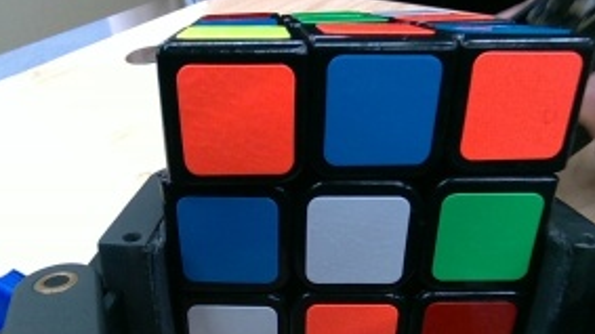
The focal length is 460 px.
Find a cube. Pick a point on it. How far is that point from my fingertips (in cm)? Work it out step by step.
Where the fingertips would meet: pixel (328, 197), depth ≈ 11.2 cm
Cube: pixel (368, 206), depth ≈ 7.4 cm
Forward = object depth - fingertip depth = 7.4 - 11.2 = -3.8 cm
Right of the fingertips ≈ 0.3 cm
Down from the fingertips ≈ 0.1 cm
Distance = √(forward² + right² + down²) = √((-3.8)² + 0.3² + 0.1²) = 3.8 cm
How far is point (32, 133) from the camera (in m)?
0.346
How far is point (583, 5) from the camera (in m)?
0.183
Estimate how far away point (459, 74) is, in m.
0.066
